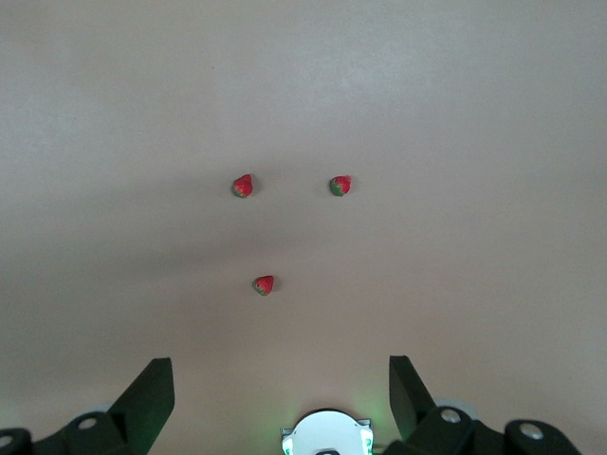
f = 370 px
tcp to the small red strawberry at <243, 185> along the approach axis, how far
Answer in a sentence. Ignoring sideways offset, the small red strawberry at <243, 185> is ahead of the fingertips along the gripper's axis by 17.1 inches.
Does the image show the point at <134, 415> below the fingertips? Yes.
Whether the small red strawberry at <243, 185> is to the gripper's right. no
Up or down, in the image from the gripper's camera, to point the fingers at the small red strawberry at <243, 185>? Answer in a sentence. To aim directly at the small red strawberry at <243, 185>, the end effector must shift, in its own camera frame, up.
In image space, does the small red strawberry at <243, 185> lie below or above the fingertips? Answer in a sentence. The small red strawberry at <243, 185> appears above the fingertips in the photo.
